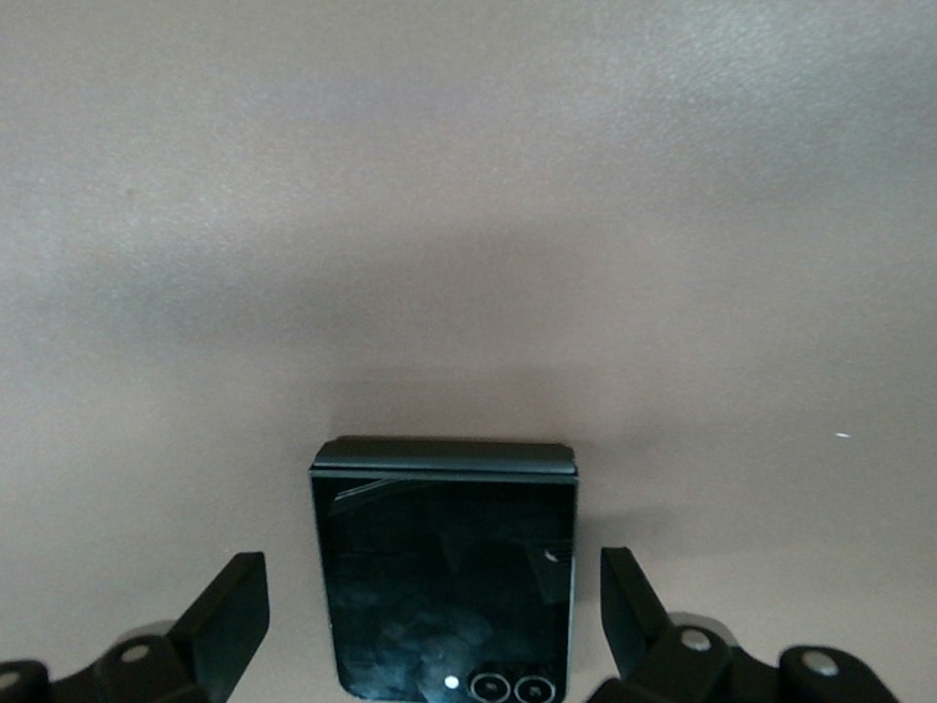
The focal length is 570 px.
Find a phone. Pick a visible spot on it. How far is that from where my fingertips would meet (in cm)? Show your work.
Where the fingertips would meet: pixel (434, 560), depth ~ 16.4 cm
Phone: pixel (447, 535), depth ~ 15.0 cm
Ahead = object depth - fingertip depth = 15.0 - 16.4 = -1.4 cm
Right of the fingertips ~ 0.4 cm
Down from the fingertips ~ -1.2 cm
Distance = sqrt(ahead**2 + right**2 + down**2) = sqrt((-1.4)**2 + 0.4**2 + (-1.2)**2) = 1.9 cm
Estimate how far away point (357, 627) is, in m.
0.16
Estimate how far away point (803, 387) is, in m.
0.15
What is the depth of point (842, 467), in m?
0.15
